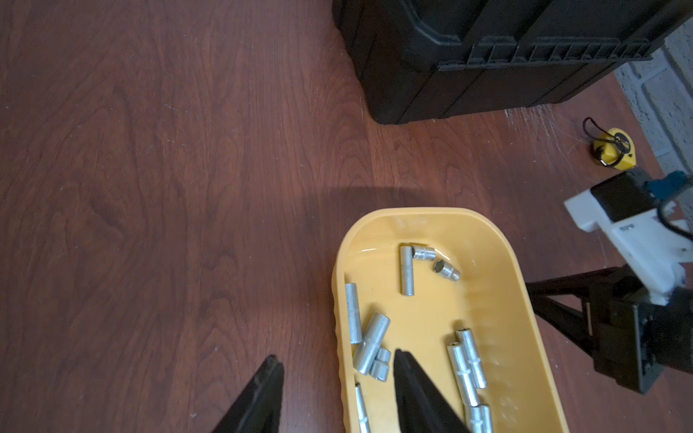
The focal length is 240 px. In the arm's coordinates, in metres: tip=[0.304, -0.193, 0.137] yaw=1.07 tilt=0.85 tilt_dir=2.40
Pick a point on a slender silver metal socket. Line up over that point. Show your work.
Slender silver metal socket: at (374, 336)
Spot straight below the gripper: (304, 333)
Error right in the image ≈ 0.058 m
Error up in the image ≈ -0.002 m
Image right, in the arm's axes = (cos(yaw), sin(yaw)) = (cos(1.07), sin(1.07)) = (0.480, 0.877)
Image up, in the arm's axes = (-sin(yaw), cos(yaw)) = (-0.877, 0.480)
Move = error right × image right + error up × image up = 0.058 × (0.480, 0.877) + (-0.002) × (-0.877, 0.480) = (0.030, 0.050) m
Target = tip + move = (0.304, -0.193) + (0.030, 0.050) = (0.334, -0.143) m
Distance to move = √(0.030² + 0.050²) = 0.058 m
Already lined up (within 0.02 m)? 0.058 ≥ 0.02, so no
